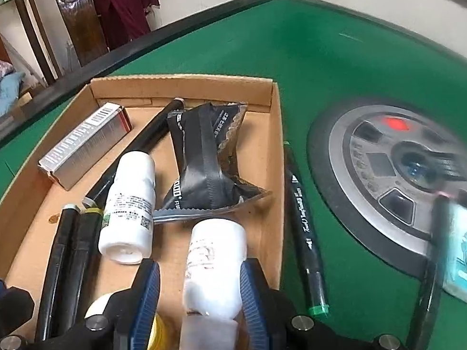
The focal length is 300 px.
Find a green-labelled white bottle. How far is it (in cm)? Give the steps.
Pixel: (127, 210)
Opposite edges: (105, 205), (154, 210)
Size in the image = √((154 − 105)² + (210 − 205)²) = 49 px
Real size ≈ 3.1 cm
Distance = focal length × real size / size in the image = 300 × 3.1 / 49 = 19.0 cm
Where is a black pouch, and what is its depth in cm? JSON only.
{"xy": [208, 162], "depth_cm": 17.8}
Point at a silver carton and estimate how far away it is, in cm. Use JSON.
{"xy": [84, 153], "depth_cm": 23.6}
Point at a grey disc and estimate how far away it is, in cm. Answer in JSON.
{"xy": [395, 167], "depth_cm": 21.8}
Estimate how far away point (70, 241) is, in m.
0.189
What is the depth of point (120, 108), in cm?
25.4
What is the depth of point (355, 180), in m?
0.214
